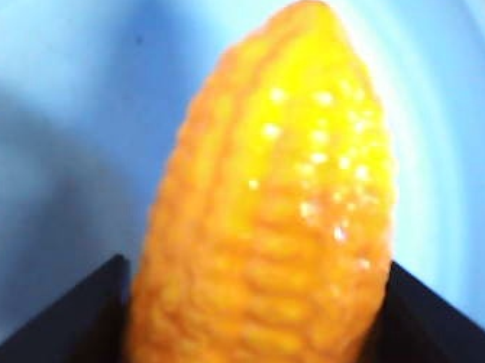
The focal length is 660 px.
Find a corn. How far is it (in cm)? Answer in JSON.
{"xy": [258, 291], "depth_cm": 9.7}
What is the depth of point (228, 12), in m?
0.180
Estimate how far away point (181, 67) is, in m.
0.183
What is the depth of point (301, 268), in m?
0.098
